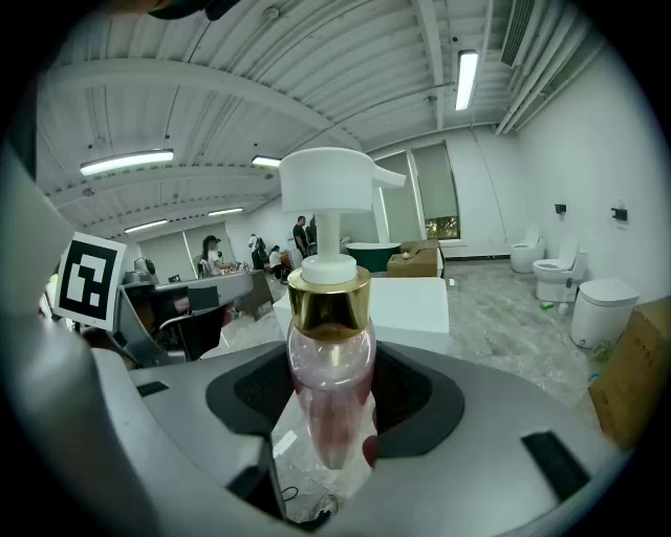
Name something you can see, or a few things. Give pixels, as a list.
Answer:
- clear pink pump bottle (330, 389)

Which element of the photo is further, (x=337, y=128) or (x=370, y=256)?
(x=370, y=256)

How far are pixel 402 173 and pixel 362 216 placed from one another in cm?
132.7

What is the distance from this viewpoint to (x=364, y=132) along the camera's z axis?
2388 millimetres

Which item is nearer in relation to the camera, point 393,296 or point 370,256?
point 393,296

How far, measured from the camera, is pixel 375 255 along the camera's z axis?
10.124 feet

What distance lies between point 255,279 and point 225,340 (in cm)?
100.1

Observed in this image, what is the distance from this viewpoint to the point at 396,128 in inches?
90.29

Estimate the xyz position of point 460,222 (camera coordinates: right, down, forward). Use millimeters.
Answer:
(2428, -837, 2561)

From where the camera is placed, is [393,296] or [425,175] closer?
[393,296]

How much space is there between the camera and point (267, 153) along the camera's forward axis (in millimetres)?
2397

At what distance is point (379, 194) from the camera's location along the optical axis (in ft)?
10.76

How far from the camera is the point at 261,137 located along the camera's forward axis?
6.198 ft

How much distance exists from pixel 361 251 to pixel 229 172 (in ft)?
9.82

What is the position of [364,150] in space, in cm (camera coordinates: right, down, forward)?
(58.7, -240.8, 284.8)

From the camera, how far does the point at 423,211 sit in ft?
9.52

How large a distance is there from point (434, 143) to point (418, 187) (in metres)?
0.96

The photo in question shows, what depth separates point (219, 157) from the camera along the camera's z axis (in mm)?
1946
